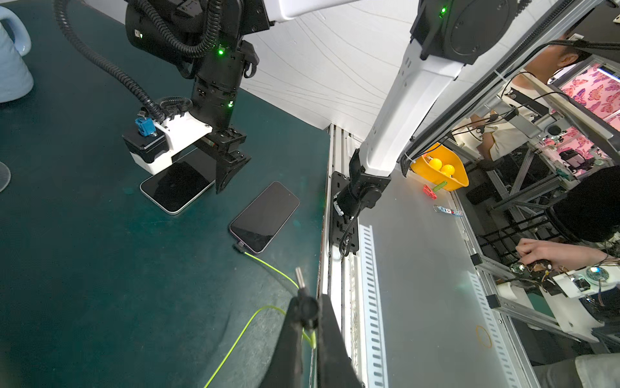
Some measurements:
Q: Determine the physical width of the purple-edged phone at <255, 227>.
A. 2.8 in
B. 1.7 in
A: A
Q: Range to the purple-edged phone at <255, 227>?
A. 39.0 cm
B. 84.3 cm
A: A
